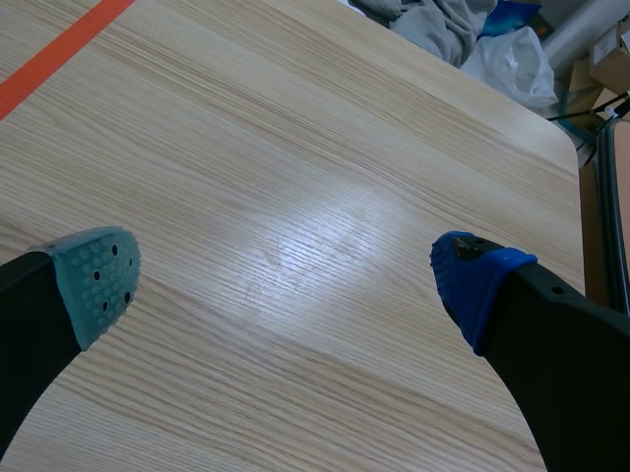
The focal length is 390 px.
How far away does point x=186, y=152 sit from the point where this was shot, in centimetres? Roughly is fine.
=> 31 cm
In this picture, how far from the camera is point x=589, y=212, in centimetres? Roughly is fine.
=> 48 cm
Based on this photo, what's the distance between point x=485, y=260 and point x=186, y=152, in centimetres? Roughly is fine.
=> 28 cm
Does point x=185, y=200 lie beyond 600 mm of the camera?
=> No
